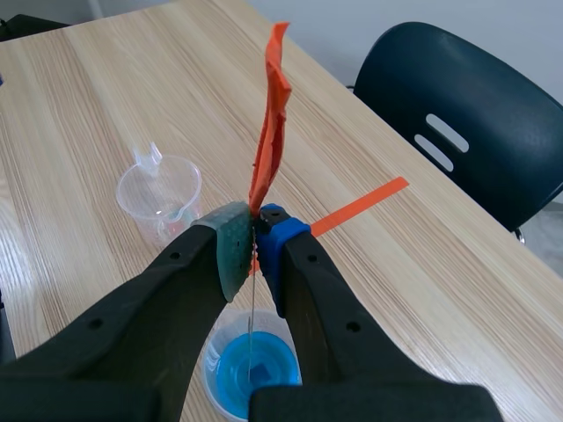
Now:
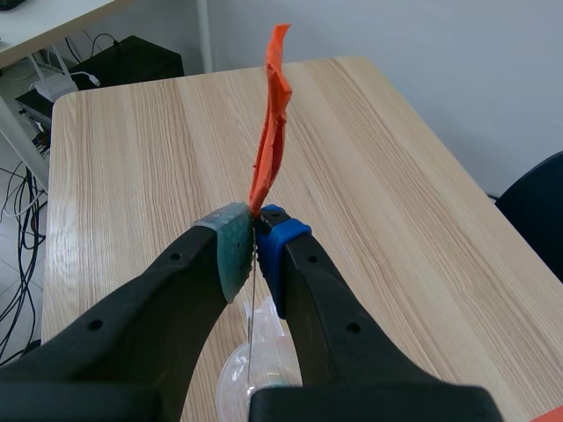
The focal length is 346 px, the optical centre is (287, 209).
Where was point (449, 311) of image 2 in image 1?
[304, 153]
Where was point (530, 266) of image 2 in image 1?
[364, 117]
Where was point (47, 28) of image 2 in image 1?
out of view
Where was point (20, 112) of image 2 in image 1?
out of view
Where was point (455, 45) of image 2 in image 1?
out of view
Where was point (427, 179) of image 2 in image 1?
[286, 73]
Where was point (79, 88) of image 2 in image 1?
out of view
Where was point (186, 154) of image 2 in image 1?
[84, 84]
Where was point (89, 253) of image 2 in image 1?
[12, 164]
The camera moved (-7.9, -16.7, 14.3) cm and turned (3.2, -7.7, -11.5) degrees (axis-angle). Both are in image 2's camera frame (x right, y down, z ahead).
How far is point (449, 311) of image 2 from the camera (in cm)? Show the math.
In image 1: (304, 153)
Lens distortion: small
With the camera's turn undone = (304, 153) rotated by (-3.2, 7.7, 11.5) degrees = (360, 181)
Shift in y = 181 - 311 = -130 px
Pixels from centre = 181 - 209 = -28 px
Depth = (focal length · move down - pixels from centre · move ahead) / shift = (346 · (-16.7) - (-28) · 14.3) / (-130) = (-5778.2 - (-400.4)) / (-130) = -5377.8 / (-130) = 41.4 cm
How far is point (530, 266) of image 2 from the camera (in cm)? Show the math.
In image 1: (364, 117)
Lens distortion: small
With the camera's turn undone = (364, 117) rotated by (-3.2, 7.7, 11.5) degrees = (429, 156)
Shift in y = 156 - 266 = -110 px
Pixels from centre = 156 - 209 = -53 px
Depth = (focal length · move down - pixels from centre · move ahead) / shift = (346 · (-16.7) - (-53) · 14.3) / (-110) = (-5778.2 - (-757.9)) / (-110) = -5020.3 / (-110) = 45.6 cm
